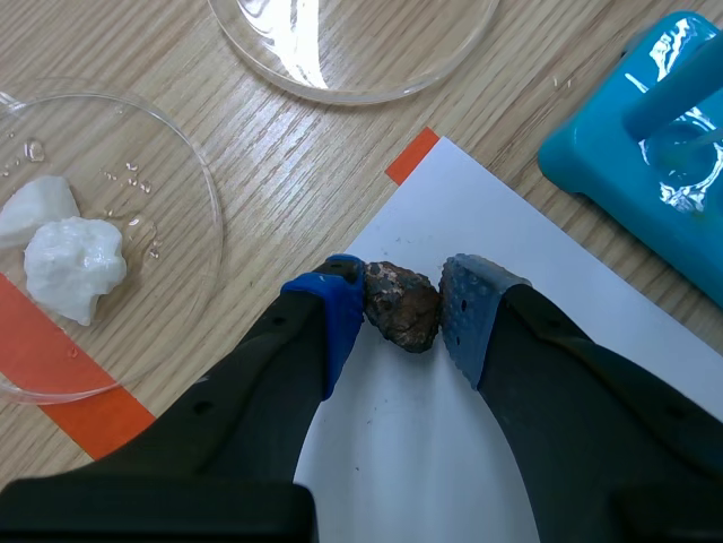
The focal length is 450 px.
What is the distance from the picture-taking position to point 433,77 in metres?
0.134

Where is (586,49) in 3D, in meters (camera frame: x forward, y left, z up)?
(0.135, -0.068, 0.071)

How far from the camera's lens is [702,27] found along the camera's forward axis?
119mm

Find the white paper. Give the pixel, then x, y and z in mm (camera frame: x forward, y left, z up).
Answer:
(430, 474), at (122, -18, -54)

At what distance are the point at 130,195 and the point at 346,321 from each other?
0.077 m

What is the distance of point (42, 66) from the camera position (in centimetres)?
13.7

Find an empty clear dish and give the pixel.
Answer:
[451, 57]

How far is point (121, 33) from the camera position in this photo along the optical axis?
13.8cm

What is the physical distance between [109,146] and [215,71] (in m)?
0.039

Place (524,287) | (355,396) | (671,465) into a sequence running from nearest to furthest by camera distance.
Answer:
(671,465)
(524,287)
(355,396)

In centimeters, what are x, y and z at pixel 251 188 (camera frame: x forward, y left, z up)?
(13.2, 3.4, 2.7)

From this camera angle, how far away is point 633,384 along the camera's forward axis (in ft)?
0.242

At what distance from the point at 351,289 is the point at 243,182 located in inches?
1.95

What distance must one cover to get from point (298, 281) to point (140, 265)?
0.186 feet

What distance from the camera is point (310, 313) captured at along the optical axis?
9.4cm

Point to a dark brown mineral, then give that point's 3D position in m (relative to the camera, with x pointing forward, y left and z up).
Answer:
[400,306], at (0.122, -0.010, -0.007)

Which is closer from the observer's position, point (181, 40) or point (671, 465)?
point (671, 465)

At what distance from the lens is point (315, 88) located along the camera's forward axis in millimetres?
134

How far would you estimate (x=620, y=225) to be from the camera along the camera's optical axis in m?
0.129

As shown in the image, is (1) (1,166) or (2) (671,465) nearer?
(2) (671,465)
